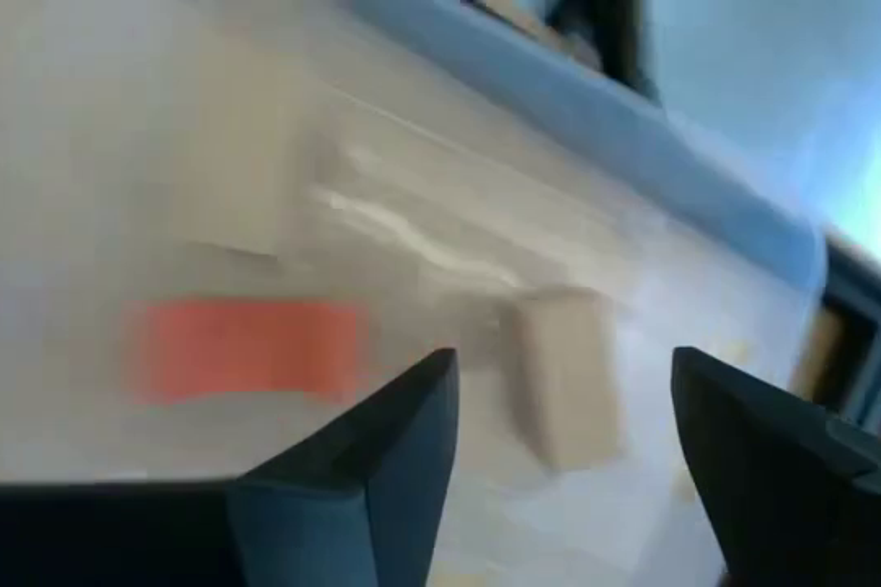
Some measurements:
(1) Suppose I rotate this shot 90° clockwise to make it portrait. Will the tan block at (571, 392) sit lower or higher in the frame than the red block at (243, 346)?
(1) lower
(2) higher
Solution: (1) lower
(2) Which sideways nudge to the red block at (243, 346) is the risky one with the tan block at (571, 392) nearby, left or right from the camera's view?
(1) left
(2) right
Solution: (2) right
